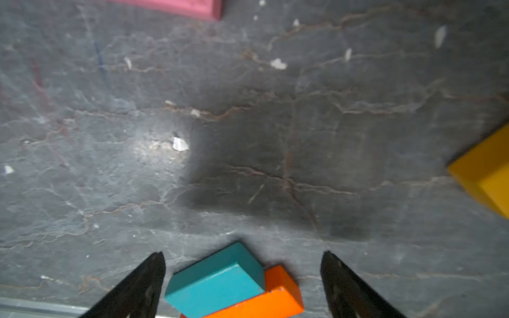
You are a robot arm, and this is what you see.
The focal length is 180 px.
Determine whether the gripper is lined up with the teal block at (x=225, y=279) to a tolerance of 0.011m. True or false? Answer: false
